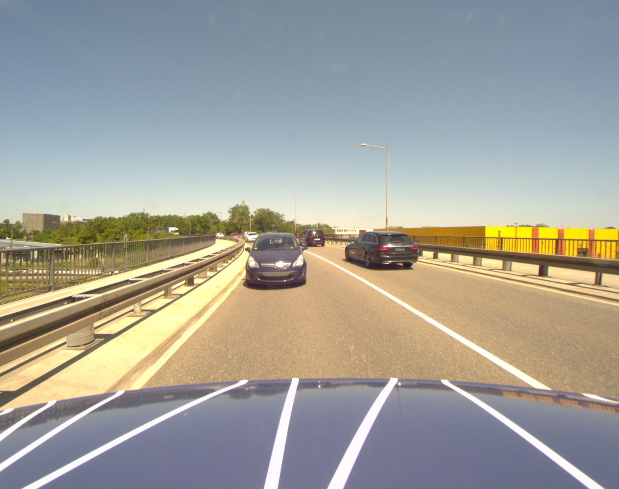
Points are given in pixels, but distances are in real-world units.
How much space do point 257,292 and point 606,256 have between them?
1051cm

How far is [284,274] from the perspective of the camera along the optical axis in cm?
747

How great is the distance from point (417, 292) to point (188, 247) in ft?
43.5

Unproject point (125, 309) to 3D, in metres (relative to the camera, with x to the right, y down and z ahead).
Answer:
(-2.60, 0.91, 4.03)

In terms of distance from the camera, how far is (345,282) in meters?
8.94

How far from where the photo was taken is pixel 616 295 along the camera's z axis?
6.49m

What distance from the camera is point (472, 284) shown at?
8540mm

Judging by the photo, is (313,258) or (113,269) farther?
(313,258)

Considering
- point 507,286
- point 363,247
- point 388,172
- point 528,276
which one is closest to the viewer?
point 507,286

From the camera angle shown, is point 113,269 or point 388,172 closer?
point 113,269

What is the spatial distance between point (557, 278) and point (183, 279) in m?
10.2

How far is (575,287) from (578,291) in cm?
36

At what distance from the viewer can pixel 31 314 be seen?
198 inches

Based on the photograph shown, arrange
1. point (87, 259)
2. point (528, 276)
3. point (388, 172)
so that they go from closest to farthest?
point (87, 259)
point (528, 276)
point (388, 172)

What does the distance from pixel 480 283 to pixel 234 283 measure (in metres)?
7.27

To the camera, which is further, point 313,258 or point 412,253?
point 313,258

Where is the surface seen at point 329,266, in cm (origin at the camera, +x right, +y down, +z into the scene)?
(84, 95, 1300)

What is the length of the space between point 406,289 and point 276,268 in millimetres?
3507

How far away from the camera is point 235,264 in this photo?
13444mm

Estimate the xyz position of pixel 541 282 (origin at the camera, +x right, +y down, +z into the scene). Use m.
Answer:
(6.14, 1.01, 8.08)

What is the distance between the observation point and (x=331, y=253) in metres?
19.3

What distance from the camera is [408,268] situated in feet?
38.9

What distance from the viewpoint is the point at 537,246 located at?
1163 centimetres
